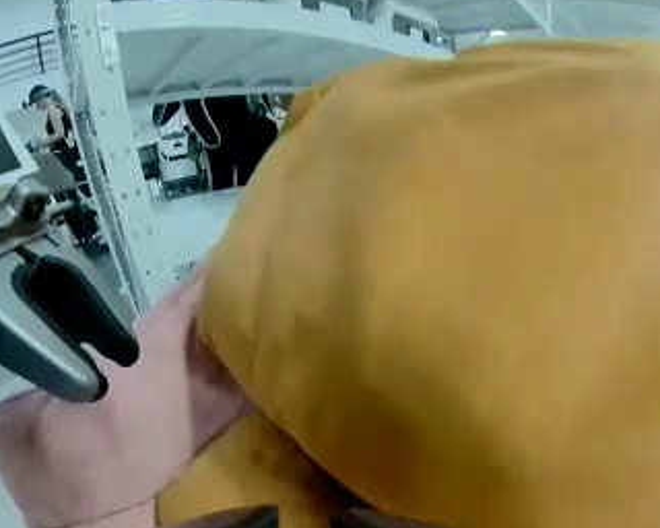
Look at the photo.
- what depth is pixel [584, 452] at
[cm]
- Around 6.6 centimetres
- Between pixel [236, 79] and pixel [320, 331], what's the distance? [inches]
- Around 44.7 inches
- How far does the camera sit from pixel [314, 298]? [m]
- Around 0.174 metres
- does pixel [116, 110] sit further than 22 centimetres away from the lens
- Yes
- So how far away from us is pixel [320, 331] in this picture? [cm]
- Around 16.1 centimetres
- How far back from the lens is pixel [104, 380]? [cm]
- Around 13.3 centimetres
